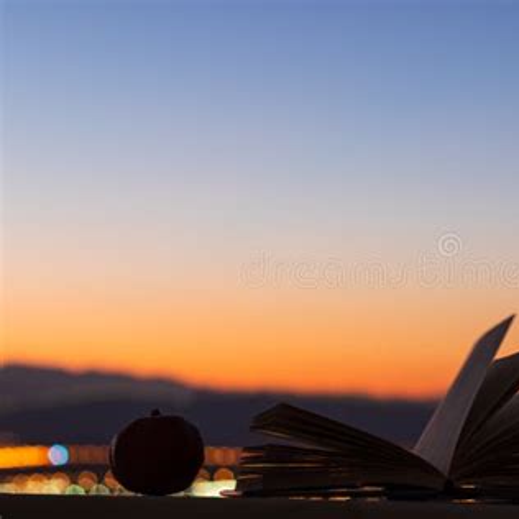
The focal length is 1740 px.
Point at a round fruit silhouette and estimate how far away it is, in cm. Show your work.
Location: (156, 455)
Edges: (110, 465), (202, 445)
Apparent span = √((202 - 110)² + (465 - 445)²) = 94 px
Actual span ≈ 7.3 cm
Distance = focal length × actual span / apparent span = 1740 × 7.3 / 94 = 135.1 cm
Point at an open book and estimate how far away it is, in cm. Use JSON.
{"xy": [450, 442], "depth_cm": 126.9}
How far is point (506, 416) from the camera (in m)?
1.326
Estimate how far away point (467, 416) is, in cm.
128.0
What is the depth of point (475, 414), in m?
1.312
